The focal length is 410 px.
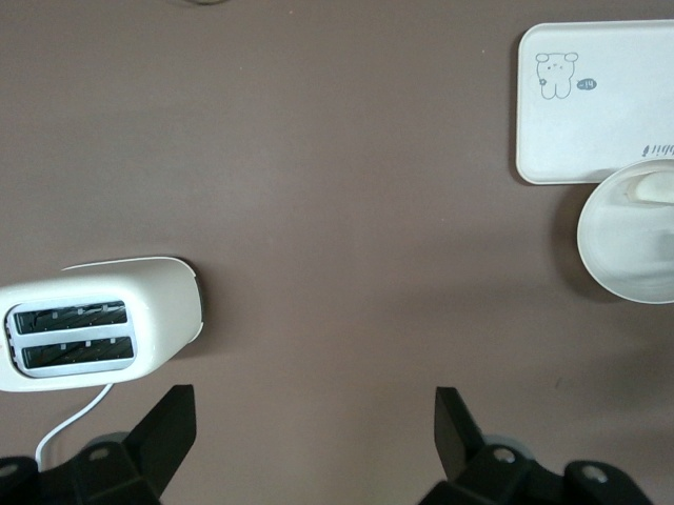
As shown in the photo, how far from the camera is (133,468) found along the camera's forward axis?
9.9cm

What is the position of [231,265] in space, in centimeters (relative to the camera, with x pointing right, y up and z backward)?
(-16.4, -1.3, -61.5)

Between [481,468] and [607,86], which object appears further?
[607,86]

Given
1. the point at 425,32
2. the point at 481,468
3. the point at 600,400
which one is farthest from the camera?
the point at 600,400

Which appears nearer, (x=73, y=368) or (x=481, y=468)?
(x=481, y=468)

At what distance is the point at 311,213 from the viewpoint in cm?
60.5

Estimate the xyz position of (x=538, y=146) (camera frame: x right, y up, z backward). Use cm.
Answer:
(28.9, 16.1, -59.1)

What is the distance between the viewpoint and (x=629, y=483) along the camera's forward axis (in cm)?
9.4

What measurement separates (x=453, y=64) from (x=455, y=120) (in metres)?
0.078

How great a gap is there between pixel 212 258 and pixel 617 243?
2.000 ft

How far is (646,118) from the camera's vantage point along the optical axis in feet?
1.923

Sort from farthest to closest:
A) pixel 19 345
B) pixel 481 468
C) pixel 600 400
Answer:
pixel 600 400 > pixel 19 345 > pixel 481 468

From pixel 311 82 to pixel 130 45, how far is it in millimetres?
263

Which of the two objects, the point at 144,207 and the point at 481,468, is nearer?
the point at 481,468

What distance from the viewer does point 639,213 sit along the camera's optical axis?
60.1 cm

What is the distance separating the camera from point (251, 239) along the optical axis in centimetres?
61.0

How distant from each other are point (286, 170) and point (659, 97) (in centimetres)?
54.8

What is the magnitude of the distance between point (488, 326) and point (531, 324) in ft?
0.221

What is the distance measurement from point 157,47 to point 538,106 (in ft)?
1.814

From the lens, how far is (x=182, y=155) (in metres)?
0.595

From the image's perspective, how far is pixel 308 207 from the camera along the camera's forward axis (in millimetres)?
604

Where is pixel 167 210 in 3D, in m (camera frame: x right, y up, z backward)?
(-0.256, 0.069, -0.604)

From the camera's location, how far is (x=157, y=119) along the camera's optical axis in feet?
1.930
